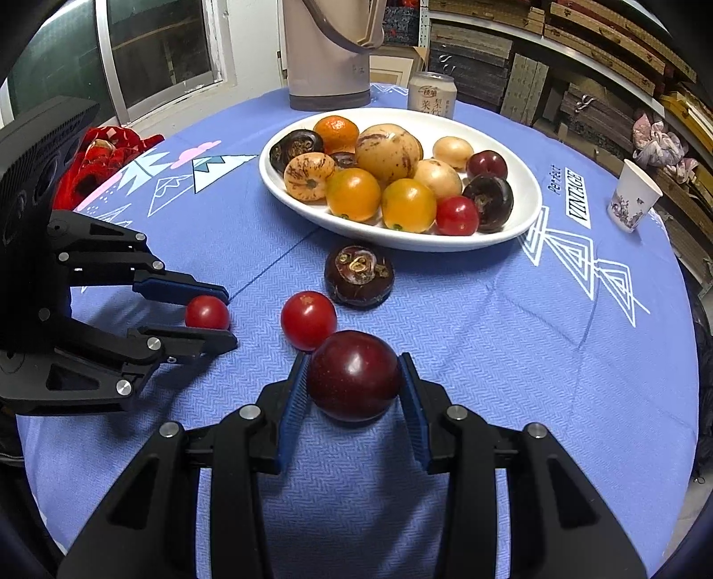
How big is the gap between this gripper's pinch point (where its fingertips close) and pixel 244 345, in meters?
0.066

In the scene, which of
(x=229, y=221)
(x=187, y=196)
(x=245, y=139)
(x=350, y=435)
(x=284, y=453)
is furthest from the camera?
(x=245, y=139)

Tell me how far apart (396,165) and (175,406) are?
202mm

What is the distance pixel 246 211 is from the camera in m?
0.221

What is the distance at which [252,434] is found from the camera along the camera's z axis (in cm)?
7.0

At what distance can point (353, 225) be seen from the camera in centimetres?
14.9

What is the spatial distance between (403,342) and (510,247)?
0.412 feet

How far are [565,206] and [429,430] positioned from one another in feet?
1.030

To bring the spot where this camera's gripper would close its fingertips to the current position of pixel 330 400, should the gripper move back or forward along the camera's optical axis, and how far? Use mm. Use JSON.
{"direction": "back", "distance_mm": 29}

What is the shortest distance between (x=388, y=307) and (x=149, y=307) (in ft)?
0.564

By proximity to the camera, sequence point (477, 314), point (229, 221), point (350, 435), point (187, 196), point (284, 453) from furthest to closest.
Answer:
point (187, 196) → point (229, 221) → point (477, 314) → point (350, 435) → point (284, 453)

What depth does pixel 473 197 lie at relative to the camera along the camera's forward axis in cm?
17.9

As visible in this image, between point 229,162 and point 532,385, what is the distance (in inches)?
14.61

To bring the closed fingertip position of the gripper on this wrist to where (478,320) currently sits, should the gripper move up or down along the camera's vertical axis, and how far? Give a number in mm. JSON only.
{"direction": "up", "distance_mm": 19}

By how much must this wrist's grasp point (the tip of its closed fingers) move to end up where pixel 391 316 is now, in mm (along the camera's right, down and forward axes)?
(21, -23, 29)

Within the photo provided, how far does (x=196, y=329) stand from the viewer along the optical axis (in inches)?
4.84

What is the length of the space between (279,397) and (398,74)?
1.433 meters

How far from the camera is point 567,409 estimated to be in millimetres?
114

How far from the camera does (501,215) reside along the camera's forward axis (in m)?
0.167

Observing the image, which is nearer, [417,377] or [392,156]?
[417,377]

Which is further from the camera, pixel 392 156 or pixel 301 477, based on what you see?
pixel 392 156

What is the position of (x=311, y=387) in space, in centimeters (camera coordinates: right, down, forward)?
(-1.7, 3.9, 10.8)

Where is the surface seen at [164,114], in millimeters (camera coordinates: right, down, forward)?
(-875, -831, 840)

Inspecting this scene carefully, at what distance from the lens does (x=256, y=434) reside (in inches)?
2.76

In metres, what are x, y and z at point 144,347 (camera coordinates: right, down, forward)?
(-0.094, 0.025, 0.096)

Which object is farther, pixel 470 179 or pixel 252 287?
pixel 470 179

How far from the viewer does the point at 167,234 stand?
20.9cm
